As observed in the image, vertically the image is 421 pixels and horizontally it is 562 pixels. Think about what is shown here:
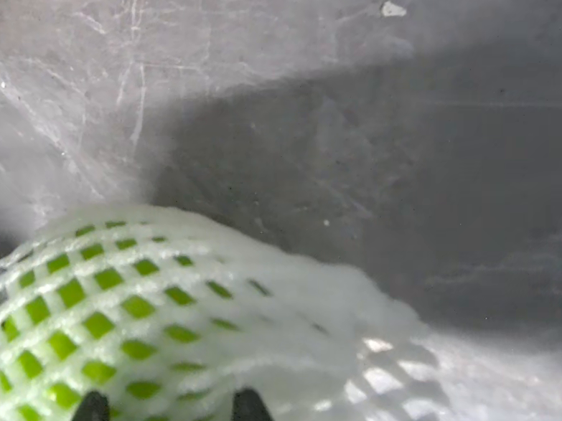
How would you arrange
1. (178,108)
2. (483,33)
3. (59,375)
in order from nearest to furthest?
(59,375), (483,33), (178,108)

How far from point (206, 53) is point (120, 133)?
43mm

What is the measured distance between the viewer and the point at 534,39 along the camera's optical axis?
139 mm

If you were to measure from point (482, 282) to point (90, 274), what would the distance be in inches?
4.17

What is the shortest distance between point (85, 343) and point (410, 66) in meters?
0.11

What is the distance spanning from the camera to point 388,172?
152mm

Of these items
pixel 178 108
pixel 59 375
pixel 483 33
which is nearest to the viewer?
pixel 59 375

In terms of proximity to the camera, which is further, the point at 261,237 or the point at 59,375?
the point at 261,237

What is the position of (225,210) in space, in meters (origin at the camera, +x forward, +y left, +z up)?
(0.165, 0.019, 0.000)

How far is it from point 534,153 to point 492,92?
0.058 ft

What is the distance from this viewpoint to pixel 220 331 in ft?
0.35

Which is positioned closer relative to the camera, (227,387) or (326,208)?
(227,387)

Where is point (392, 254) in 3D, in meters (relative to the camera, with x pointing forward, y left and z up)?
(0.156, -0.030, -0.011)

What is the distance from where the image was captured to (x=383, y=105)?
149 millimetres

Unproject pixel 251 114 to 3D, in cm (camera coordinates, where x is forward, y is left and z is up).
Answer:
(15.7, 1.0, 2.9)

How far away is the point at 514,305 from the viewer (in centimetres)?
15.3

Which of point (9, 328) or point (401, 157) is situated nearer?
point (9, 328)

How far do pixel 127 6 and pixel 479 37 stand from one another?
0.355 ft

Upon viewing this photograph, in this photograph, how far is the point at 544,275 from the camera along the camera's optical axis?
15.0 centimetres

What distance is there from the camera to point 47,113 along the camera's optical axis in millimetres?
173

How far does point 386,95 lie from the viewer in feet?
0.49

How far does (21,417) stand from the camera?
10.2cm
